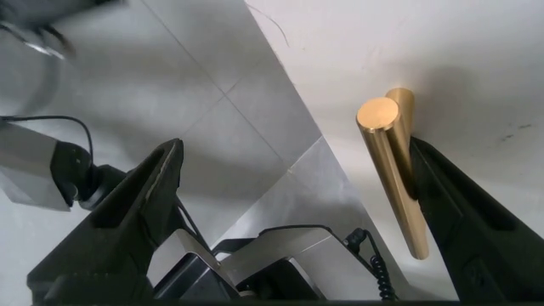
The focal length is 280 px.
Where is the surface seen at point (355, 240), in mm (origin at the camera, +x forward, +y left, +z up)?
(711, -214, -225)

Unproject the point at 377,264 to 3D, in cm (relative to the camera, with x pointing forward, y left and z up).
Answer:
(66.0, -25.2, -26.6)

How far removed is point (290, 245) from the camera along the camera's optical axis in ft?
2.301

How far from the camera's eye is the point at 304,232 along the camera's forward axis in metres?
0.712

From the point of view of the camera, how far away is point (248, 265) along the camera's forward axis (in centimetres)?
68.7

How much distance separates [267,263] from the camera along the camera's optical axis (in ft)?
2.244

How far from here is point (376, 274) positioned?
645 mm

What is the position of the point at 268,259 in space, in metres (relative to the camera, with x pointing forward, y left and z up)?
(0.689, 0.010, -0.264)

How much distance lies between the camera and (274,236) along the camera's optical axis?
72.4 centimetres

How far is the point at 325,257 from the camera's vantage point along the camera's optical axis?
68.3 cm

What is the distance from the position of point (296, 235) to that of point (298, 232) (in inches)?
0.45

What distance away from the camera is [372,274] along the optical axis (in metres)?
0.647

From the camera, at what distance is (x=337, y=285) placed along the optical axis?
65.4 cm

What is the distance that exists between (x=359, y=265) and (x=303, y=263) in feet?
0.431
